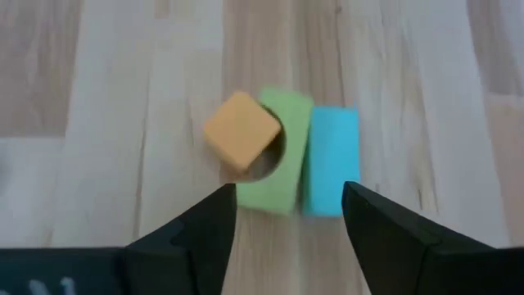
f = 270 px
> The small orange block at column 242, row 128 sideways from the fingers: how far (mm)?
For the small orange block at column 242, row 128: 21 mm left.
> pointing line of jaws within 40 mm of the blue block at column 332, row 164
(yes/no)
Yes
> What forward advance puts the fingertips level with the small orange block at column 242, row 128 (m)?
About 0.03 m along the axis.
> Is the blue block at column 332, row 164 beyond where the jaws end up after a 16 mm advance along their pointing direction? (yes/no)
Yes
